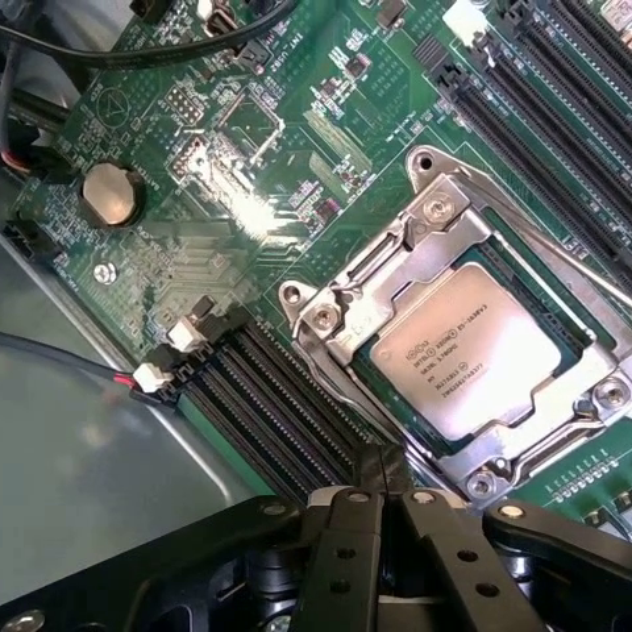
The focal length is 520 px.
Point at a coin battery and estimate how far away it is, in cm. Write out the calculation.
Location: (111, 195)
Endpoints: (89, 168), (138, 218)
Size in pixels = √((138 − 89)² + (218 − 168)²) = 70 px
Actual size ≈ 2.3 cm
Depth = focal length × actual size ÷ size in pixels = 520 × 2.3 ÷ 70 = 17.1 cm
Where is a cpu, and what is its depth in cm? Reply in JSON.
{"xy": [479, 348], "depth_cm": 14.5}
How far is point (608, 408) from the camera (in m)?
0.14
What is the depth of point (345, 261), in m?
0.16
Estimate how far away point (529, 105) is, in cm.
13.3
